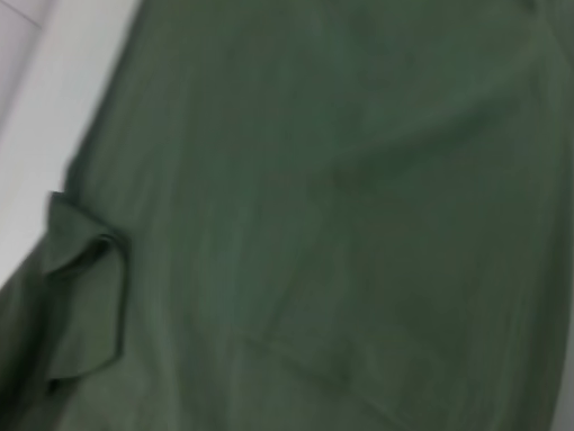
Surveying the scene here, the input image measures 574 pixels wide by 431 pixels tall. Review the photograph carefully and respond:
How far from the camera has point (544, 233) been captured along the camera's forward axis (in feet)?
0.802

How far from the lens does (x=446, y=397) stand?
0.826 feet

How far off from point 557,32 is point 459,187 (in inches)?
2.93

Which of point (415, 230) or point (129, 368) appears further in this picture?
point (129, 368)

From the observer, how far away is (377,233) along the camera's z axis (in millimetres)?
310

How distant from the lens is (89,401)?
1.448 feet

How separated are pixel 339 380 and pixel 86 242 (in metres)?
0.302

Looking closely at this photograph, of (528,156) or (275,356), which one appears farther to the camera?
(275,356)

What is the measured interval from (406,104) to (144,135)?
11.37 inches

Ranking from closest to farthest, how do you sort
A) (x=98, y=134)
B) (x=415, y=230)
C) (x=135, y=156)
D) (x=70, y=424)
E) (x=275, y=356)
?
(x=415, y=230) → (x=275, y=356) → (x=70, y=424) → (x=135, y=156) → (x=98, y=134)

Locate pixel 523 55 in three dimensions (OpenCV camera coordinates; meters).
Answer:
(0.100, -0.068, 0.289)

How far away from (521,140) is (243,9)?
12.42 inches

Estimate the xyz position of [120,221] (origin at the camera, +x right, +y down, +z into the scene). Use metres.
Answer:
(-0.125, 0.004, 0.524)

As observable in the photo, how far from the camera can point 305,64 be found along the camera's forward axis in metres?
0.422

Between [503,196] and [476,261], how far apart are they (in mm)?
27

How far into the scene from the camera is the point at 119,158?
1.910ft

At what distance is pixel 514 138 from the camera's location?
0.271 m

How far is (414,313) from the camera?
27.5 centimetres

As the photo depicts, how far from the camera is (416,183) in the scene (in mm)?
303

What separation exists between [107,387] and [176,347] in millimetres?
70

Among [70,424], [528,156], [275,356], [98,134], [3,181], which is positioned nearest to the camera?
[528,156]

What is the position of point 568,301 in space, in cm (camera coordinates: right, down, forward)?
(9.8, 3.0, 23.4)

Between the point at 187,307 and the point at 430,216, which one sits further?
the point at 187,307
